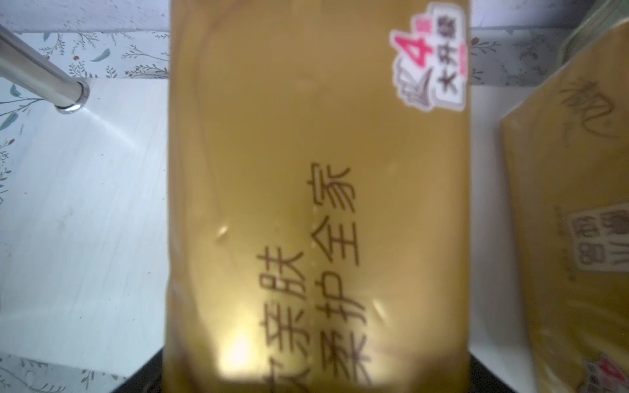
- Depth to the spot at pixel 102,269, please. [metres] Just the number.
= 0.151
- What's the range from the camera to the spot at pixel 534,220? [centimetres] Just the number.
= 11.8
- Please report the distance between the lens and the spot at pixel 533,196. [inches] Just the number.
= 4.7
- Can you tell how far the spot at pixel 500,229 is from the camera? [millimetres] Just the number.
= 135
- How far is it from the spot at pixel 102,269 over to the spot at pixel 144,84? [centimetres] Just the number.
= 14.3
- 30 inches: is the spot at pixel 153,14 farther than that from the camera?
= No.
